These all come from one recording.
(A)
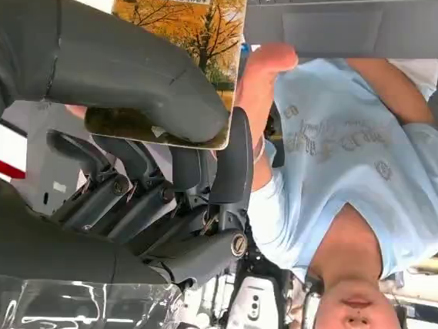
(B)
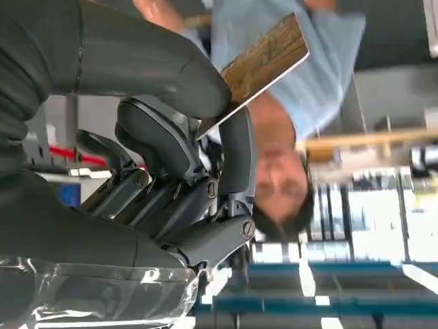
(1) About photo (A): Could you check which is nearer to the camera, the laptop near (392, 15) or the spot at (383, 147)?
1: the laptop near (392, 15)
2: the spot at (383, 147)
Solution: 1
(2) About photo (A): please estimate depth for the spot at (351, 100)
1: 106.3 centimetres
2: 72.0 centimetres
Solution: 2
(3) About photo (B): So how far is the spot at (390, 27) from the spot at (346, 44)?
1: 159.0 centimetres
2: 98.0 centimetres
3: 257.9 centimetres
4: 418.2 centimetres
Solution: 1
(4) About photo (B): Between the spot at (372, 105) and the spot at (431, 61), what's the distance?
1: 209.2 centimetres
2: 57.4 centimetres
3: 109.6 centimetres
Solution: 2
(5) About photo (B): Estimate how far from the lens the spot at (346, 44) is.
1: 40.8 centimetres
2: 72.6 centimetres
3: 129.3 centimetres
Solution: 2
